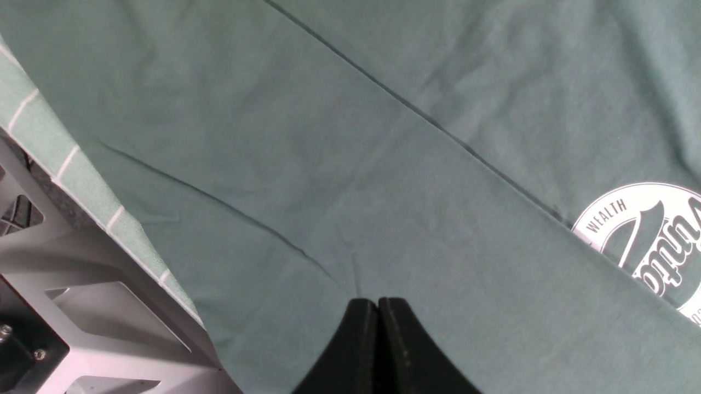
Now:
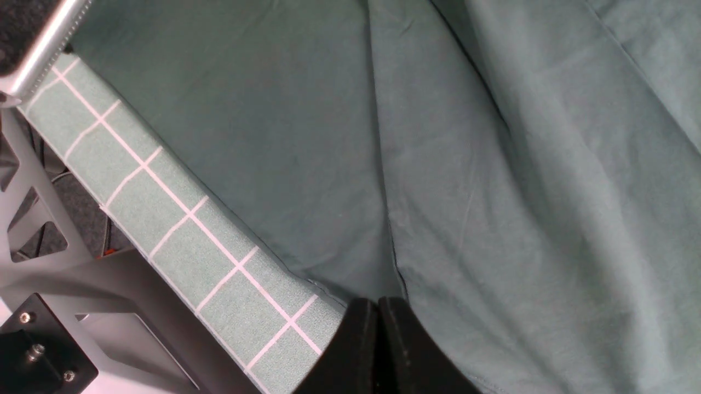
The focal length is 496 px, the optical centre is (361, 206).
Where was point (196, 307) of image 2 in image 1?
[159, 279]
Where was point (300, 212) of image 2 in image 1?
[258, 173]
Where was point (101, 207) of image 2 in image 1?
[52, 179]
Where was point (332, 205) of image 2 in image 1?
[291, 163]
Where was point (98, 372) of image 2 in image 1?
[70, 348]
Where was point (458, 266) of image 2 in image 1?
[426, 220]
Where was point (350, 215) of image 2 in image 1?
[311, 174]
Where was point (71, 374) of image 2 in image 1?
[42, 352]
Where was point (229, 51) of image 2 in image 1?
out of view
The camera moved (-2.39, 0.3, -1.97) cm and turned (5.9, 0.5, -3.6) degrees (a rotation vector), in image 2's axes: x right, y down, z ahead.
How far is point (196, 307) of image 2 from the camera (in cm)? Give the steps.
In image 1: (159, 279)
Lens distortion: small
Without the rotation = (159, 279) rotated by (-5.9, -0.5, 3.6) degrees = (144, 319)
Disparity in x = 144 - 196 = -52 px
Pixels from centre = 144 - 361 = -217 px
Depth = (focal length × move right - pixels from centre × move ahead) / disparity = (496 × (-2.39) - (-217) × (-1.97)) / (-52) = (-1185.44 - 427.49) / (-52) = -1612.93 / (-52) = 31.0 cm
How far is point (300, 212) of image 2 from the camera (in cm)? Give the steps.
In image 1: (258, 173)
Lens distortion: small
Without the rotation = (258, 173) rotated by (-5.9, -0.5, 3.6) degrees = (254, 218)
Disparity in x = 254 - 300 = -46 px
Pixels from centre = 254 - 361 = -107 px
Depth = (focal length × move right - pixels from centre × move ahead) / disparity = (496 × (-2.39) - (-107) × (-1.97)) / (-46) = (-1185.44 - 210.79) / (-46) = -1396.23 / (-46) = 30.4 cm
